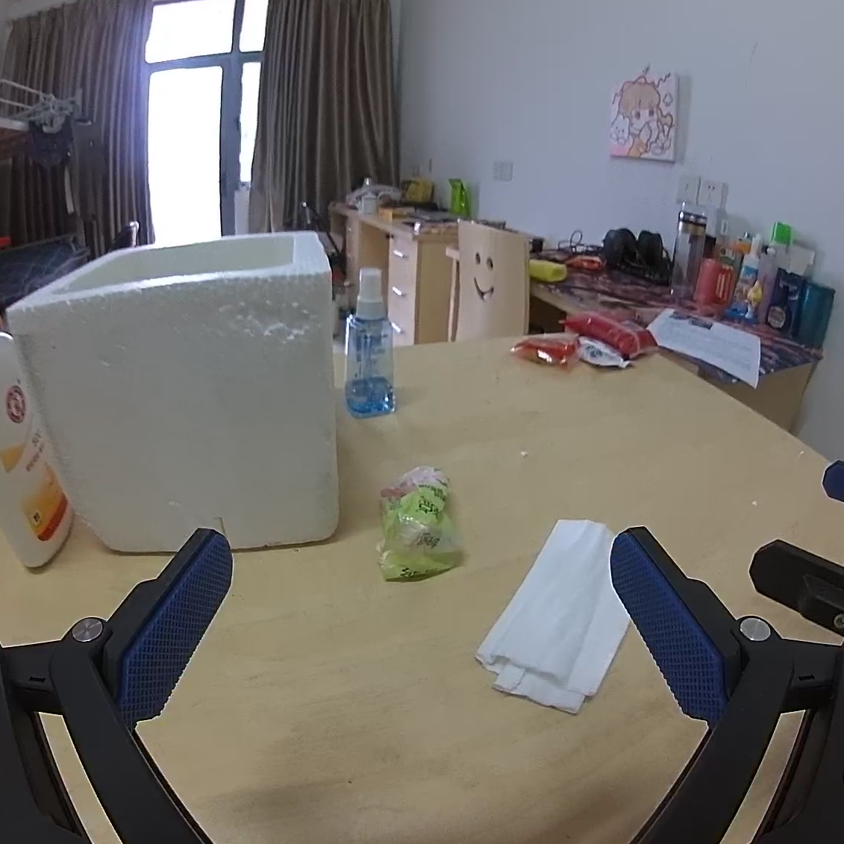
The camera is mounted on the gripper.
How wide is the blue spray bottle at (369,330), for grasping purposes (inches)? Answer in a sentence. To fit around the blue spray bottle at (369,330), the fingers should spread 1.6 inches.
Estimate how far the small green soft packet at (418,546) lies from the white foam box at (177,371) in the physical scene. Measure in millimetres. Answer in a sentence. The vector from the white foam box at (177,371) to the small green soft packet at (418,546) has a length of 152 millimetres.
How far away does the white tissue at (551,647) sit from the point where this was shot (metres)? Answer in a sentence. The camera is separated from the white tissue at (551,647) by 0.190 metres.
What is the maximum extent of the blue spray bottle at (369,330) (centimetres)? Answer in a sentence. Judging from the image, the blue spray bottle at (369,330) is about 13.0 centimetres long.
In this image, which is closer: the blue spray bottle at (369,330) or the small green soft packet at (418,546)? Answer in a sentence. In the depth comparison of the blue spray bottle at (369,330) and the small green soft packet at (418,546), the closer one is the small green soft packet.
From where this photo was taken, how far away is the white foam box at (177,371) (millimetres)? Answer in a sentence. Looking through the camera, the white foam box at (177,371) is about 195 millimetres away.
